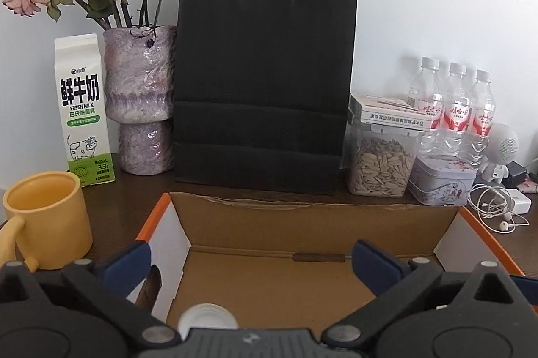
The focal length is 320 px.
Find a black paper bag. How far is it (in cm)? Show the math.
Pixel: (263, 73)
Opposite edges: (174, 71), (350, 84)
Size in pixels = sqrt((350 - 174)**2 + (84 - 71)**2) = 176 px
True size ~ 24.8 cm
Distance from the camera = focal length * true size / size in pixels = 320 * 24.8 / 176 = 45.1 cm
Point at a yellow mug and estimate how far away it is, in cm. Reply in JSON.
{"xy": [47, 221], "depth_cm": 25.4}
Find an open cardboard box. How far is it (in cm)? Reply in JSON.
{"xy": [313, 221], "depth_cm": 30.9}
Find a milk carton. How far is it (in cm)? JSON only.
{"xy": [85, 111], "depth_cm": 40.9}
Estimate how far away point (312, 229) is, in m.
0.314
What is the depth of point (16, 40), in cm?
52.6
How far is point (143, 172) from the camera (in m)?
0.496
